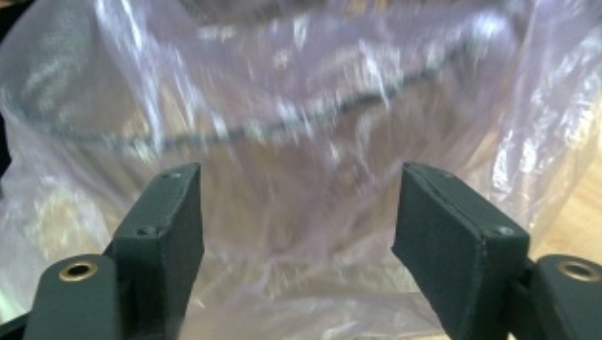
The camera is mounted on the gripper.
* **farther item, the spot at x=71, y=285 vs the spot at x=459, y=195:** The spot at x=459, y=195.
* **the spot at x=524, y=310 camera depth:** 7.2 cm.
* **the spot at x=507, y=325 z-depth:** 7.6 cm.
